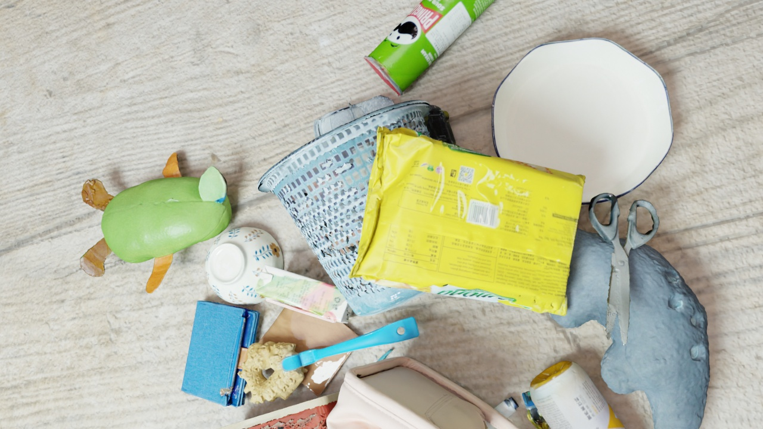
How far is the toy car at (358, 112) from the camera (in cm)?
75.7
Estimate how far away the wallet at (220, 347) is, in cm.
76.8
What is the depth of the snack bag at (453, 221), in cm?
55.1
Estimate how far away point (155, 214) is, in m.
0.755
